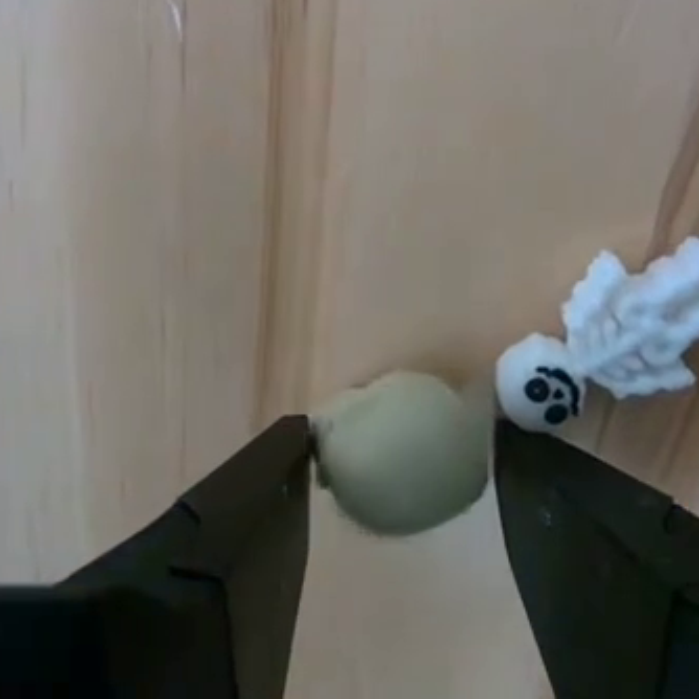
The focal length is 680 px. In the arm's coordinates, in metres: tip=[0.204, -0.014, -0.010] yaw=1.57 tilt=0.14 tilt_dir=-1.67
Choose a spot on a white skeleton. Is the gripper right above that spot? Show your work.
White skeleton: pixel (637, 319)
Going straight down, the gripper lands at: (405, 446)
Offset right in the picture: about 0.031 m
Offset up in the picture: about 0.025 m
Picture right, in the arm's axes = (cos(yaw), sin(yaw)) = (cos(1.57), sin(1.57)) = (0.001, 1.000)
Picture up, in the arm's axes = (-sin(yaw), cos(yaw)) = (-1.000, 0.001)
Move = offset right * picture right + offset up * picture up = 0.031 * (0.001, 1.000) + 0.025 * (-1.000, 0.001) = (-0.025, 0.031) m
Goal = tip + move = (0.204, -0.014) + (-0.025, 0.031) = (0.179, 0.017) m
Length of the move = sqrt((-0.025)^2 + 0.031^2) = 0.040 m
Lined up (within 0.02 m)? 0.040 >= 0.02, so no
